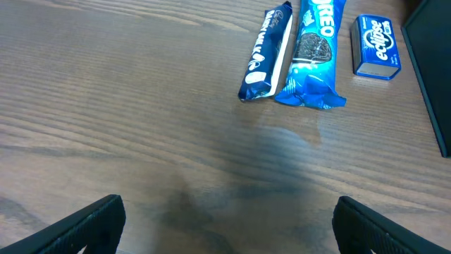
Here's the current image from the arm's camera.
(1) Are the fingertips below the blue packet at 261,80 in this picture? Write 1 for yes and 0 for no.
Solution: 1.
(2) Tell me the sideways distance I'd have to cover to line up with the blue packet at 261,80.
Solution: Measured left/right from the fingertips, the blue packet at 261,80 sits 3 cm to the right.
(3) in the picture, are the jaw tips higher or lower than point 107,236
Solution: In the picture, the jaw tips appear higher than point 107,236.
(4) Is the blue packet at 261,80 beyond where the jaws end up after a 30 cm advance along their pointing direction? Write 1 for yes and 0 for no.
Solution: 0
